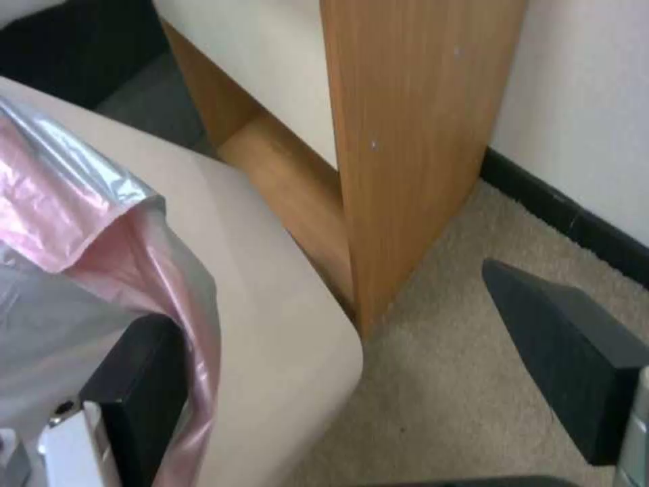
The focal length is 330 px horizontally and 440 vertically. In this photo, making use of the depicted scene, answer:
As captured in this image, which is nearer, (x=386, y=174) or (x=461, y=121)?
(x=386, y=174)

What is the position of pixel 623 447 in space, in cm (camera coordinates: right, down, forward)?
(6.6, 3.4, 7.3)

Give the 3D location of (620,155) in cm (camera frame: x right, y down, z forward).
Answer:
(37.9, -8.5, 42.3)

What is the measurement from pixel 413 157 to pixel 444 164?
0.333 feet

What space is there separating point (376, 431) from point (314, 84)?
1.206ft

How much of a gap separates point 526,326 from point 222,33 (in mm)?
325

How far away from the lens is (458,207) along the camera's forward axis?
1.906 feet

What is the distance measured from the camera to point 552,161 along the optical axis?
497 millimetres

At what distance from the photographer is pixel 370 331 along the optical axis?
51.3 cm

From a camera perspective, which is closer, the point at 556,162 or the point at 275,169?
the point at 556,162

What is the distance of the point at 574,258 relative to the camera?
51.6 centimetres

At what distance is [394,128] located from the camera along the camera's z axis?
31.1 centimetres

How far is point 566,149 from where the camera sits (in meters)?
0.471

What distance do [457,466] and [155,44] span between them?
0.660 m

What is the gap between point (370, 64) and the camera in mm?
245

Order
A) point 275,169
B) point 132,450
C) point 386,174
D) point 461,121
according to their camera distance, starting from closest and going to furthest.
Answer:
point 132,450 → point 386,174 → point 461,121 → point 275,169

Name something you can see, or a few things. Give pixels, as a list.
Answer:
- cream trash can [271, 291]

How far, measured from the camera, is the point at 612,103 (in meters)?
0.399
